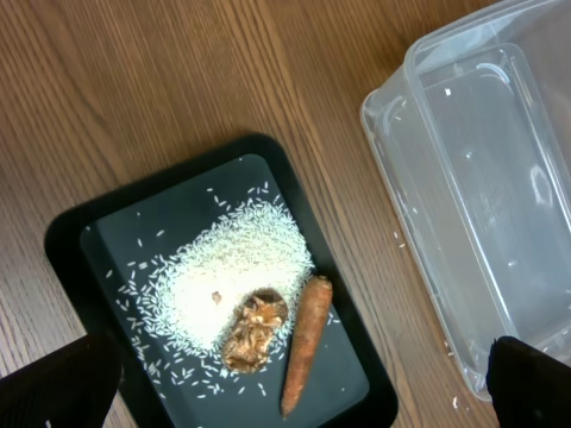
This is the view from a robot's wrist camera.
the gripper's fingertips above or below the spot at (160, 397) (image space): above
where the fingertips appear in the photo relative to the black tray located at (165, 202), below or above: below
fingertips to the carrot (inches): 9
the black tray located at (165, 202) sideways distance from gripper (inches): left 5
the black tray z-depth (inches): 13
